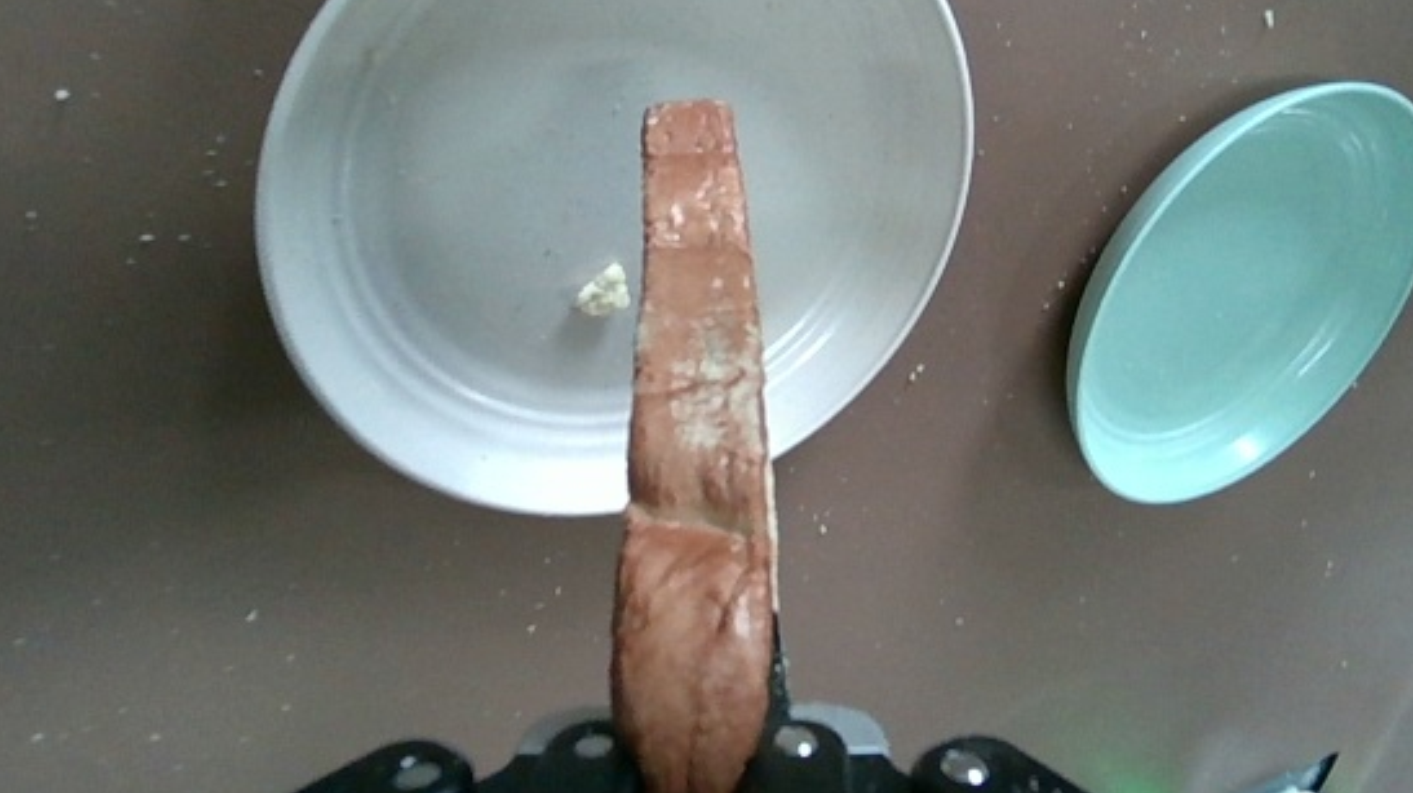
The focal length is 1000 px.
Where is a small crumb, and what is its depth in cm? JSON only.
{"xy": [605, 288], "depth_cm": 30.1}
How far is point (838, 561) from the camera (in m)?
0.420
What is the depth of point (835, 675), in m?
0.459
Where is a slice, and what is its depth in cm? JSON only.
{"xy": [698, 535], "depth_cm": 12.3}
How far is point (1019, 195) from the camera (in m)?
0.368
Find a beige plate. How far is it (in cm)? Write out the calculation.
Position in the image: (409, 148)
Endpoints: (264, 286), (963, 46)
Size in pixels = √((963 - 264)² + (286 - 46)²) = 739 px
Physical size ≈ 19.8 cm
Distance from the camera = focal length × physical size / size in pixels = 1000 × 19.8 / 739 = 26.8 cm
